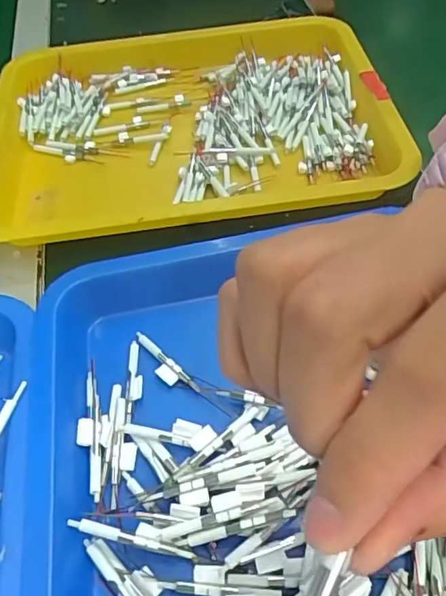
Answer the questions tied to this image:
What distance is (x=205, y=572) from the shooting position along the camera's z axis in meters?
0.25

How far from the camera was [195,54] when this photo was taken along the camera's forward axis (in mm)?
532

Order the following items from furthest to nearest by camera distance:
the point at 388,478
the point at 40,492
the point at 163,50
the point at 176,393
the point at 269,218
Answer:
the point at 163,50
the point at 269,218
the point at 176,393
the point at 40,492
the point at 388,478

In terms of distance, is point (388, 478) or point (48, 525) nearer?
point (388, 478)

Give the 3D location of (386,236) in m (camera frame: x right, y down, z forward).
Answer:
(0.036, -0.014, 0.119)

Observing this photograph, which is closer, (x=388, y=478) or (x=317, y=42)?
(x=388, y=478)

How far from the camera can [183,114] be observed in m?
0.49

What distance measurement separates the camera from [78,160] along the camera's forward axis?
0.46 meters

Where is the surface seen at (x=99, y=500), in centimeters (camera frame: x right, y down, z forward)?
(-6.3, 10.3, 27.7)

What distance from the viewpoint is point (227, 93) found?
47.4cm

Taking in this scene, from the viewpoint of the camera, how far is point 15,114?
48.2 cm

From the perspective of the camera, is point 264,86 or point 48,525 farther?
point 264,86

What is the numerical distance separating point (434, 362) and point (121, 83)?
493 mm

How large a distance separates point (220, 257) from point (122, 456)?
0.14 metres

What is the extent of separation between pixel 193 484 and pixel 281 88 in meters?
0.35

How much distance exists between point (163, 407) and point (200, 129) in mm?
255

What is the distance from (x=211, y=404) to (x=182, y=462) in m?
0.04

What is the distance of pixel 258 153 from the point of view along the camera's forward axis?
43.4 centimetres

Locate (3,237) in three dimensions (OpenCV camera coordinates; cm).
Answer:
(-15.1, -4.1, 37.3)

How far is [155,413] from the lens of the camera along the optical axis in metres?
0.30

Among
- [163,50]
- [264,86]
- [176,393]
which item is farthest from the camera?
[163,50]

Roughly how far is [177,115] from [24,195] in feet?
0.50

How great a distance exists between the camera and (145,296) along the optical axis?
353mm
